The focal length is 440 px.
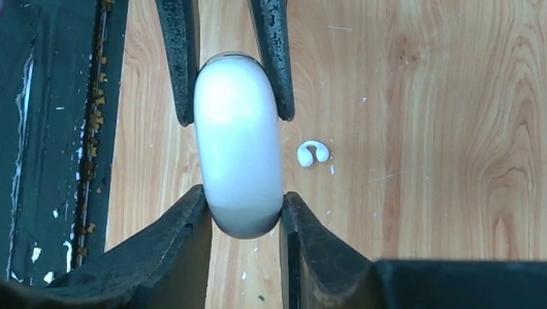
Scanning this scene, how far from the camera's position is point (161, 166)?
0.423 metres

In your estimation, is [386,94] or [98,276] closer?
[98,276]

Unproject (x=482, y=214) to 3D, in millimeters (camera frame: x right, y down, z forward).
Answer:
(181, 52, 387)

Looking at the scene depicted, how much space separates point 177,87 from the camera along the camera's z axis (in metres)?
0.120

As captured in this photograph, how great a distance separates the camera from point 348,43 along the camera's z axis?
0.411 meters

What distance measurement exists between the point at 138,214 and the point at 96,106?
0.389ft

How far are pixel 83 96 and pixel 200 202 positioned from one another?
0.359 m

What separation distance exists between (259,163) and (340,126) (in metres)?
0.301

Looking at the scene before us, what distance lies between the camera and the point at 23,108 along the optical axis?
44.1 centimetres

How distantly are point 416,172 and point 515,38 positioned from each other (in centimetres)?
14.9

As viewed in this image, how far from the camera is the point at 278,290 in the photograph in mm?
403

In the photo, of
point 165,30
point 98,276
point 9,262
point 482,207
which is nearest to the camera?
point 98,276

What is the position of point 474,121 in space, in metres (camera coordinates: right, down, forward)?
(0.177, -0.030, 0.394)

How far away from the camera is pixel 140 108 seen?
43.0 centimetres

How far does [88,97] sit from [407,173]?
0.317 meters

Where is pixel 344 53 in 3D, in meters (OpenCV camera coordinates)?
(0.066, -0.095, 0.411)

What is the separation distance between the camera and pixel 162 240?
0.098m

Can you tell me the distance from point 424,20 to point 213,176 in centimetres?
35.1

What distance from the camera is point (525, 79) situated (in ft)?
1.283

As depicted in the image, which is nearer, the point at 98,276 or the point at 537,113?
the point at 98,276

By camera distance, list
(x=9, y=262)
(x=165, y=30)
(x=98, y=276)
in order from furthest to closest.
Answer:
1. (x=9, y=262)
2. (x=165, y=30)
3. (x=98, y=276)

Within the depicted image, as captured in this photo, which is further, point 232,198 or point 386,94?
point 386,94

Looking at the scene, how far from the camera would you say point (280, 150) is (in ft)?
0.389
